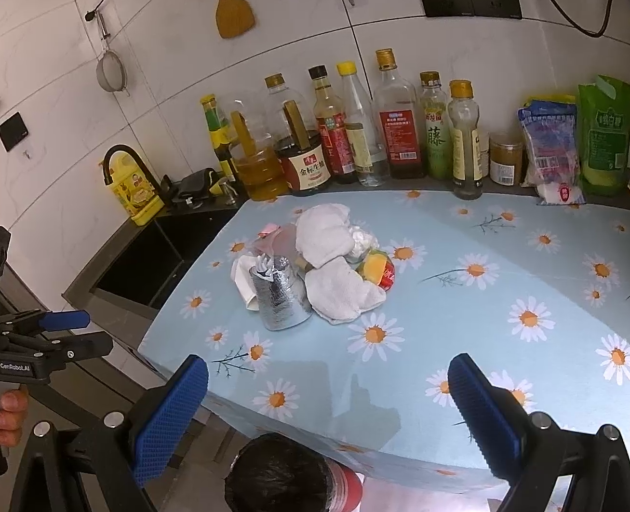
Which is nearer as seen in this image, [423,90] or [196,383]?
[196,383]

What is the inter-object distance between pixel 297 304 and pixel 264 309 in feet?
0.14

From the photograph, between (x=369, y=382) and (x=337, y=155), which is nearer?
(x=369, y=382)

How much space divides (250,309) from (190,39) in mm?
654

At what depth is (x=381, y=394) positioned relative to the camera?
27.0cm

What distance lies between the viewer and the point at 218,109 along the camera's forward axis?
617mm

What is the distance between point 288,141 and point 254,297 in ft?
1.15

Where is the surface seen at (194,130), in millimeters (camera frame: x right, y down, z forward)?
(-340, -360, 739)

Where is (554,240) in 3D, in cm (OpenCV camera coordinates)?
(35.1, -3.1, 33.0)

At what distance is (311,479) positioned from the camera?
22.55 inches

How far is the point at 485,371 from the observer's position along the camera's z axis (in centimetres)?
24.7

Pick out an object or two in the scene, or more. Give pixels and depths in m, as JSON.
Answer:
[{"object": "crumpled silver foil bag", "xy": [277, 297], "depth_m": 0.348}, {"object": "red-yellow wrapper", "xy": [376, 269], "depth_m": 0.372}, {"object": "black bag", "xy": [280, 491], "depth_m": 0.568}]

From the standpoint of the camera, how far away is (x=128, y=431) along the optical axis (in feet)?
0.21

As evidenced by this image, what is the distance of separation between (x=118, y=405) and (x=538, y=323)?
1.21 meters

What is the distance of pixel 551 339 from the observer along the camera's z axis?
0.782 feet

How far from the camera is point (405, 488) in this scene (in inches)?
30.65

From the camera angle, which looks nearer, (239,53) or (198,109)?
(239,53)

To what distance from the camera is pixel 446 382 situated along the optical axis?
25.6cm
